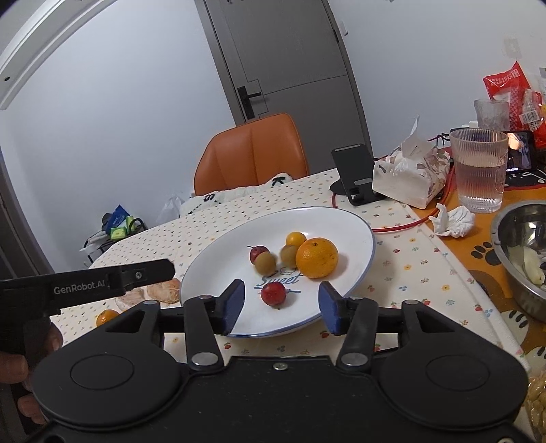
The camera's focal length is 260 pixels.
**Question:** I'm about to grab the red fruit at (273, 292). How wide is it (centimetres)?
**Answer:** 2.3 cm

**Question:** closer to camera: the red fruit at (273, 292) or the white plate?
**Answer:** the red fruit

